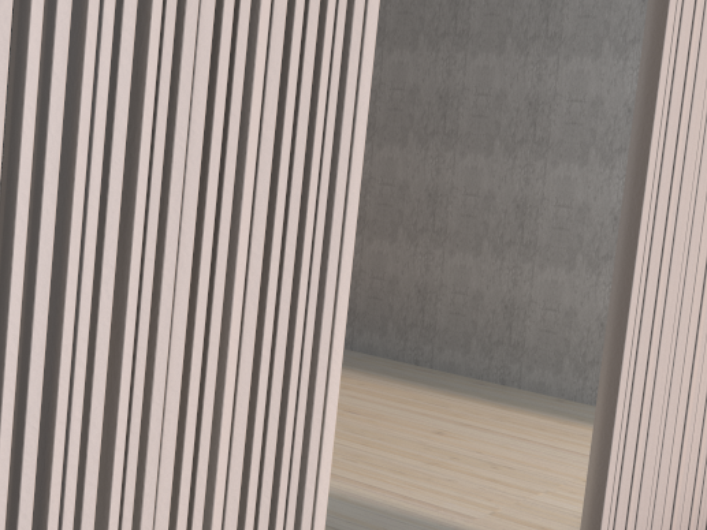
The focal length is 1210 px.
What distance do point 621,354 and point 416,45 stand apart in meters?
4.19

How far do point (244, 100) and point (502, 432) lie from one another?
154 inches

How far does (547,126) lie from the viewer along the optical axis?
5.88m

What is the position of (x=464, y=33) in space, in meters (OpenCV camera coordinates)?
(0.55, -1.16, 6.12)

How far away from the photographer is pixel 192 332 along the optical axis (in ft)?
4.19

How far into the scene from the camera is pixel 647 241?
2295 mm

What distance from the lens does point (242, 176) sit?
1305 mm

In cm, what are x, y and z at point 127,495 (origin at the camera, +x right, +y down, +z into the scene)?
(-23, 24, 123)

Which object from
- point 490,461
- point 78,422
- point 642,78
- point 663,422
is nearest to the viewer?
point 78,422

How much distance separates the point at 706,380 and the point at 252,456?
1575mm

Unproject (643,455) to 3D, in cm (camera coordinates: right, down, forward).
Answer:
(57, 38, 244)

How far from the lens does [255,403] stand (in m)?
1.39

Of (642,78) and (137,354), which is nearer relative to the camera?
(137,354)

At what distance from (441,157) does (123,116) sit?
16.8ft

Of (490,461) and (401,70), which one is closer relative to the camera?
(490,461)

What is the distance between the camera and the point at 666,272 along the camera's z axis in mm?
2398

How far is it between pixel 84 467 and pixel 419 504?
2.83 m

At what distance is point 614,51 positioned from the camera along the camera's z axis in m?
5.68

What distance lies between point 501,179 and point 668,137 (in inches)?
147

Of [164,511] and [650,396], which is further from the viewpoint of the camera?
[650,396]

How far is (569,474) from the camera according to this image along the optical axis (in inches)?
177

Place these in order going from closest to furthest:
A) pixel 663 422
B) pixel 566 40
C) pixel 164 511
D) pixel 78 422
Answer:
pixel 78 422 < pixel 164 511 < pixel 663 422 < pixel 566 40

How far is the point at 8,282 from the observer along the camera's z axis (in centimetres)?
106
